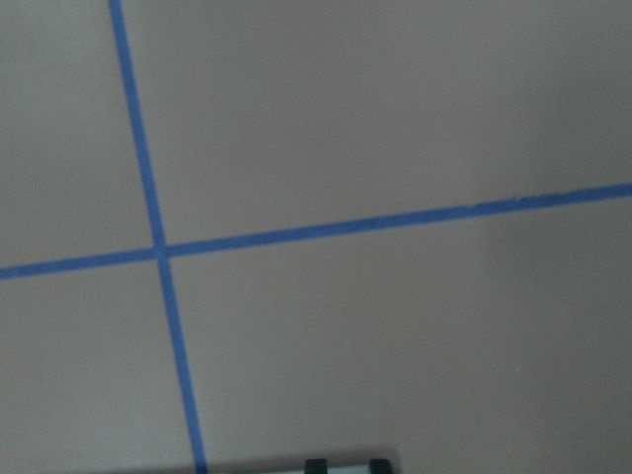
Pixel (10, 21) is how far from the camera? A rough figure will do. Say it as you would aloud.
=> thirty-four centimetres
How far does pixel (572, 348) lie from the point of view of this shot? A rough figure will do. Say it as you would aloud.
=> thirty-two centimetres
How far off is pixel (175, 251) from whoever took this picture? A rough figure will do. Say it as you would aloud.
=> thirty-five centimetres
